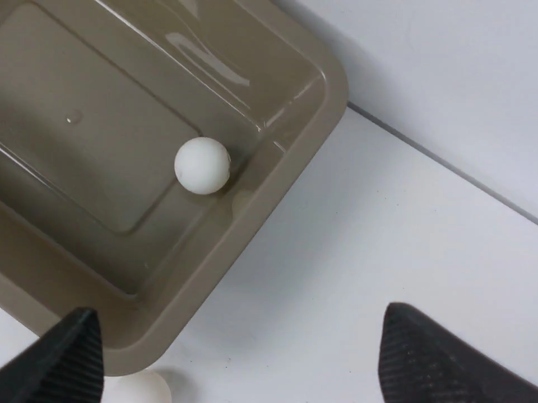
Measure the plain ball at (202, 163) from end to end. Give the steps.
Physical size ≈ 3.9 cm
Edge pixels: (202, 137), (202, 194)
Size in pixels = 194 - 137 = 57 px
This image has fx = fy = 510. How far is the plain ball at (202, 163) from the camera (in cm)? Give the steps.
Depth = focal length * physical size / size in pixels = 510 * 3.9 / 57 = 34.9 cm
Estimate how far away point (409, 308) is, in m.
0.112
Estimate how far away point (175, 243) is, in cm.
36.8
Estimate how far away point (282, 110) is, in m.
0.356
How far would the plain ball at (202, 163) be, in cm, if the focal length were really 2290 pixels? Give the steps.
Depth = focal length * physical size / size in pixels = 2290 * 3.9 / 57 = 156.7 cm
